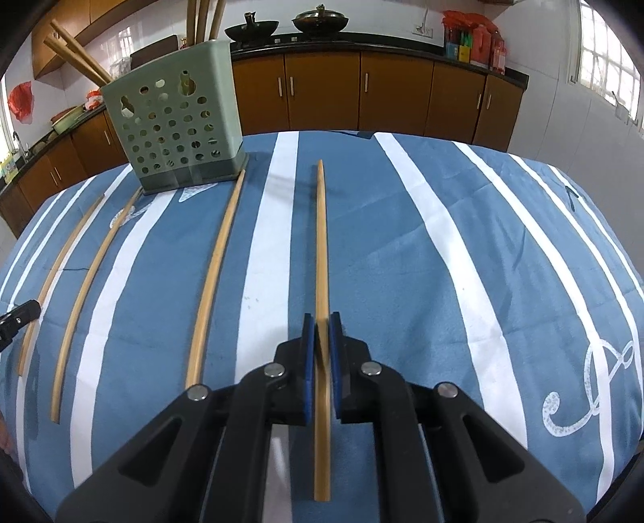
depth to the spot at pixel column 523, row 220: 19.6 cm
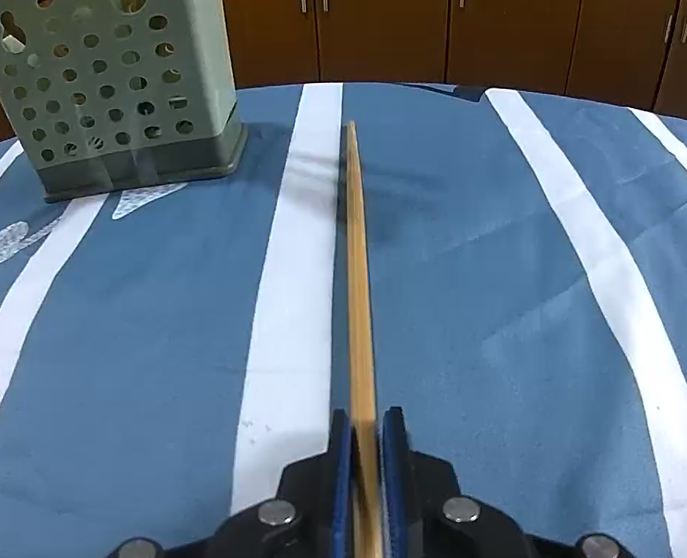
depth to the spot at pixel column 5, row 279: 19.0 cm
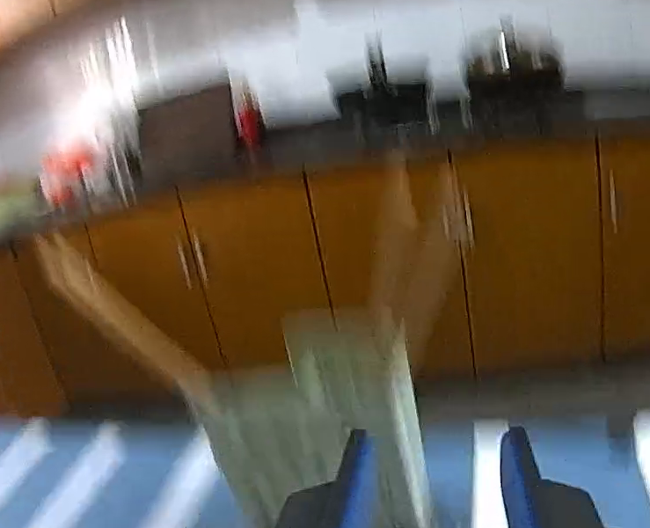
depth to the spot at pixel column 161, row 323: 169.6 cm
